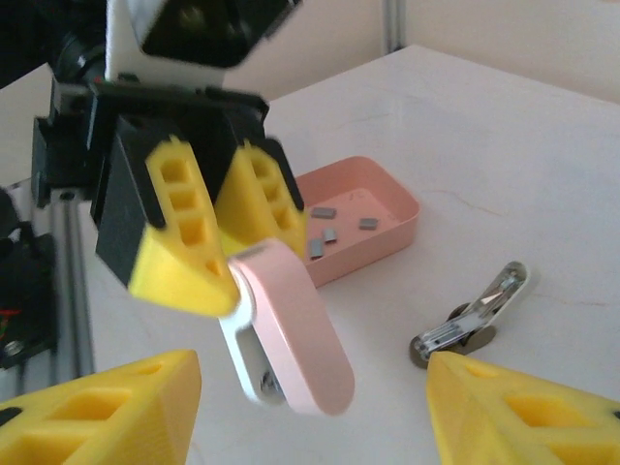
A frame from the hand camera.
Check which of the point at x=69, y=264 and the point at x=269, y=162 is farther from the camera.
The point at x=69, y=264.
Check which of the point at x=499, y=170 and the point at x=573, y=307 is farther from the camera.
The point at x=499, y=170.
Check which of the point at x=21, y=408 and the point at x=87, y=123 is farther from the camera.
The point at x=87, y=123.
How far off is the point at x=46, y=374 from whoever took this picture?
Around 0.357 m.
